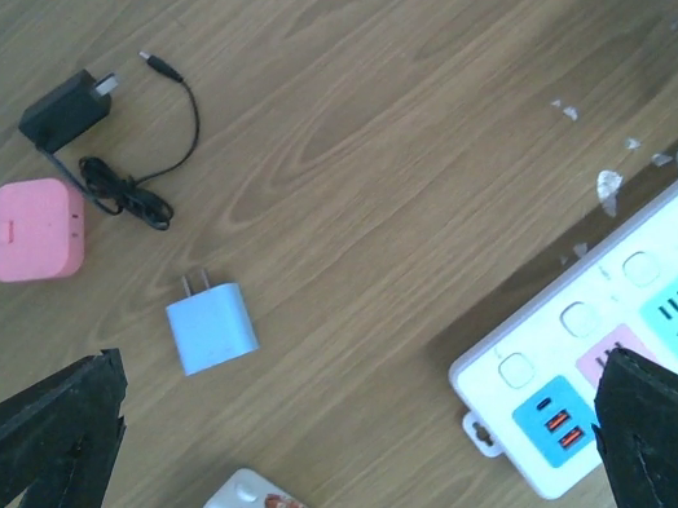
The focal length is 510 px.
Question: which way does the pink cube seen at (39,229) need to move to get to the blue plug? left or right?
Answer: right

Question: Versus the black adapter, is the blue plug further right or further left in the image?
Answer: right

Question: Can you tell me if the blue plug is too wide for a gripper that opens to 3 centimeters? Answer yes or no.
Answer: yes

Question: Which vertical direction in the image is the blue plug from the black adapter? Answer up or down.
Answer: down

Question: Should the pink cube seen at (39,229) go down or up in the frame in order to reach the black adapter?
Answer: up

